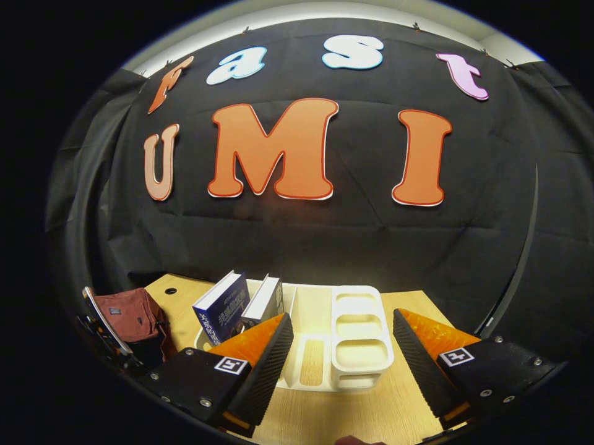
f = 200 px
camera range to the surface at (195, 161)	21 in
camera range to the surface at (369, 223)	20 in
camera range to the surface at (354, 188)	19 in
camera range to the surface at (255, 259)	25 in
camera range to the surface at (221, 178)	21 in
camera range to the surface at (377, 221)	20 in
